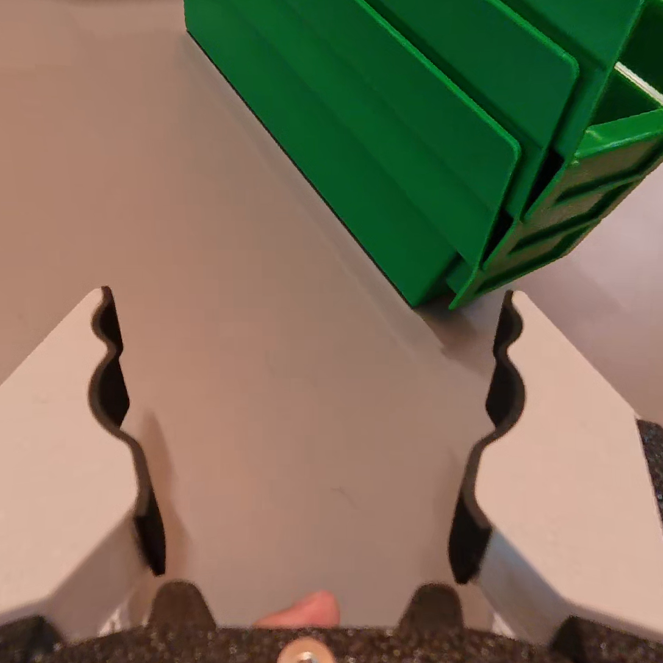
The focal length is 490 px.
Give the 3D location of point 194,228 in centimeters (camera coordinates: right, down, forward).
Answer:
(-6.9, -5.2, 24.4)

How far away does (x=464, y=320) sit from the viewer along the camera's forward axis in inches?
10.23

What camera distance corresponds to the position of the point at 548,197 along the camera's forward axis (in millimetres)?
174

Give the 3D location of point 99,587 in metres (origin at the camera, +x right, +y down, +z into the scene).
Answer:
(-0.031, 0.034, 0.063)

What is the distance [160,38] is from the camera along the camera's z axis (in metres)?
0.329

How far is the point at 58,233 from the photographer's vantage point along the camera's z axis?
0.220 m

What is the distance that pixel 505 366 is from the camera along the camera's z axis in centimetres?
10.4

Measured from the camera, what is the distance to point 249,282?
0.769ft

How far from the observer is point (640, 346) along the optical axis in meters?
0.286

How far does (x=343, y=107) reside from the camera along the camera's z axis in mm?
233

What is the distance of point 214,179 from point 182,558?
19.1 cm

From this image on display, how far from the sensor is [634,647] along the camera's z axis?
0.188ft

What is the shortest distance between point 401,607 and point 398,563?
0.047 feet

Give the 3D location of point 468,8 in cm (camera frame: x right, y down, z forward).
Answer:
(4.4, -10.6, 16.4)
